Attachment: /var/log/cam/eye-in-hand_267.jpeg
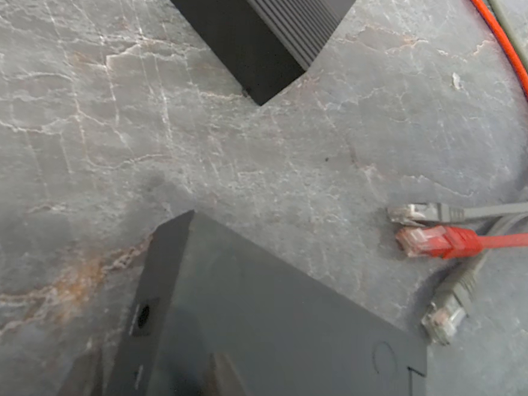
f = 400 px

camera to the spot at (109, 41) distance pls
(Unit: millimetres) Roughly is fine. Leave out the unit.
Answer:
140
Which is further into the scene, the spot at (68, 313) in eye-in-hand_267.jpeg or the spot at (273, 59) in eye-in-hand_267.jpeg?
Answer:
spot at (273, 59) in eye-in-hand_267.jpeg
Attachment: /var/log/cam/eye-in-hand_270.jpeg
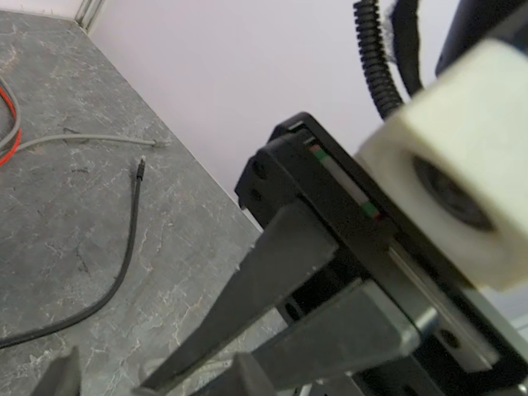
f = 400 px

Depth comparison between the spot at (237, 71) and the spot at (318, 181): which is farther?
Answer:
spot at (237, 71)
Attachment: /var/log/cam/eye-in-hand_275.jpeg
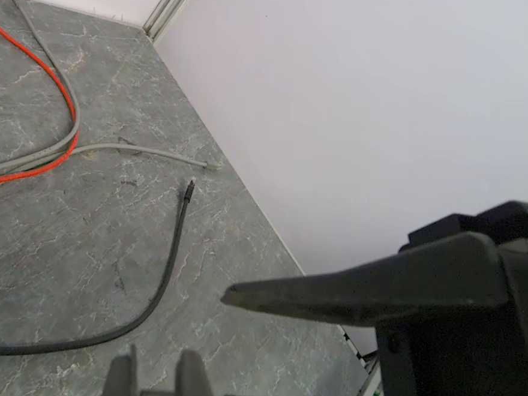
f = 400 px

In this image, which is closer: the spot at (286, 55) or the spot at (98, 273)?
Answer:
spot at (98, 273)
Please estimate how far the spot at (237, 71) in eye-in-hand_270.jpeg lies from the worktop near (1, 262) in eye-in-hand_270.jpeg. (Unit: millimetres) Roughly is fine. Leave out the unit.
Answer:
529
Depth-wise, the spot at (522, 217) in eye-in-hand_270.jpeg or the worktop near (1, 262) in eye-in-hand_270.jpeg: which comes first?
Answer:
spot at (522, 217) in eye-in-hand_270.jpeg
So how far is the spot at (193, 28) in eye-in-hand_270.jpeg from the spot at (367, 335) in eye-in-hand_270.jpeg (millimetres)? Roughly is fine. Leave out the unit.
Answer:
725
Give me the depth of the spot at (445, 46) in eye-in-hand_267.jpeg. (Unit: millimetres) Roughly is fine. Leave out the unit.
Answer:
338
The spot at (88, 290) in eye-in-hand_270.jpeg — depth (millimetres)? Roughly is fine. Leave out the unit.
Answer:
394
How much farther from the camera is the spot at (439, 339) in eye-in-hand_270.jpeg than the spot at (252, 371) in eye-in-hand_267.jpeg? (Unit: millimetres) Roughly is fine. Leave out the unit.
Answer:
42
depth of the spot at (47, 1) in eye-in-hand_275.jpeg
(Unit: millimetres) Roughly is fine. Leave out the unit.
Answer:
607
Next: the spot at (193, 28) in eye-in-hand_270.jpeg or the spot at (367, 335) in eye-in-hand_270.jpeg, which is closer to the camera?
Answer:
spot at (367, 335) in eye-in-hand_270.jpeg
